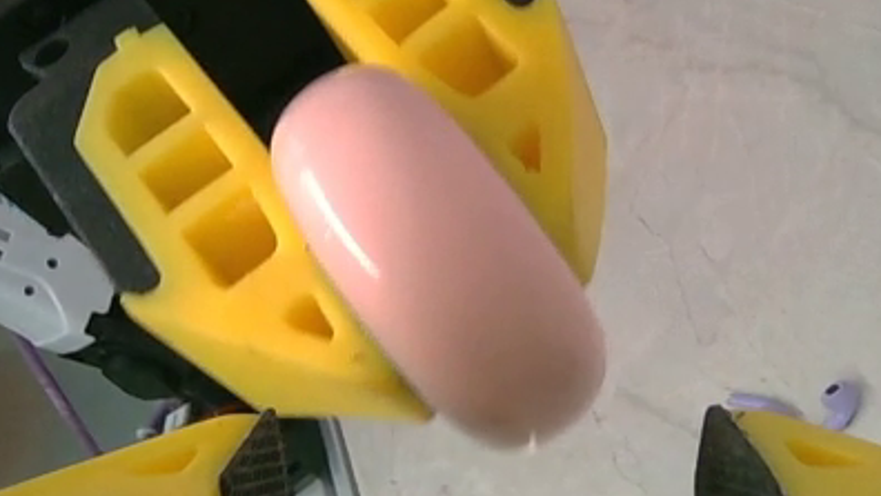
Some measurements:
what depth is the case near 443,261 at
No need to be exact. Tell me briefly.
The depth of the case near 443,261 is 85 millimetres.

To grasp the case near 443,261, what opening width is needed? No need to be exact. Tell me briefly.
Width-wise, the case near 443,261 comes in at 20 millimetres.

What distance separates the lilac earbud near 842,394 from the case near 443,261? No need to be exact. Use a full sentence.
Between the lilac earbud near 842,394 and the case near 443,261, the distance is 359 millimetres.

The case near 443,261 length? No need to be exact. Use a full sentence.
The real-world length of the case near 443,261 comes to approximately 45 millimetres.

